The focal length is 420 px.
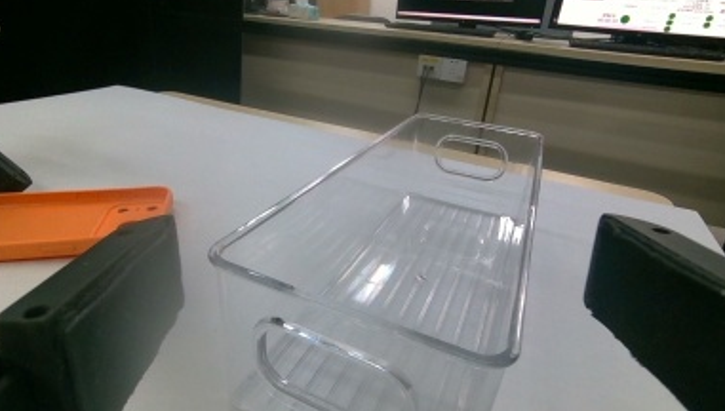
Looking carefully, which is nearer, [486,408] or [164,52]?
[486,408]

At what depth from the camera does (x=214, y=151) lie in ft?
1.404

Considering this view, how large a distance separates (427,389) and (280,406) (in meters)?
0.072

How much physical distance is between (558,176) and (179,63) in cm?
141.2

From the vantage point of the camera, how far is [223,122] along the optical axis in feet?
1.698

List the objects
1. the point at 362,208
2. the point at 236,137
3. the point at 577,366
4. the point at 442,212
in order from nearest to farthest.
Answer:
the point at 577,366, the point at 362,208, the point at 442,212, the point at 236,137

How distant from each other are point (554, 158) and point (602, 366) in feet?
4.623

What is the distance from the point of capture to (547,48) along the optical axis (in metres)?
1.285

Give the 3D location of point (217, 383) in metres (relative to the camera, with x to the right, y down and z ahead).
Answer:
(-0.062, 0.077, 0.176)

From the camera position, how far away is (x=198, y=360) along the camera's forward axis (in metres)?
0.186

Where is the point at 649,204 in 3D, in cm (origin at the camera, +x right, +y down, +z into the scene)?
(26.8, -0.1, 39.5)

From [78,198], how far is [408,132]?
0.253m

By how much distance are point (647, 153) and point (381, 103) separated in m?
0.910

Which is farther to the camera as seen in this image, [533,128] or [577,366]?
[533,128]

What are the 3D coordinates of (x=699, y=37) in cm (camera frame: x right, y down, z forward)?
(112.1, -56.2, 140.9)

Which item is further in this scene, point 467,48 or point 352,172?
point 467,48

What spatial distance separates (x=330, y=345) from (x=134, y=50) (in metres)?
1.602

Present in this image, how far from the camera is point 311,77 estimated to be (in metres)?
1.670

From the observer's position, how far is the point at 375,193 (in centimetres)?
28.2

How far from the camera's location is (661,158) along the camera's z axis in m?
1.353

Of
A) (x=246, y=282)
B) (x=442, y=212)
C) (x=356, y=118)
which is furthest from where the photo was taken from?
(x=356, y=118)

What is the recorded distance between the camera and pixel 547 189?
1.337 ft

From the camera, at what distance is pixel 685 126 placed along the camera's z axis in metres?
1.290
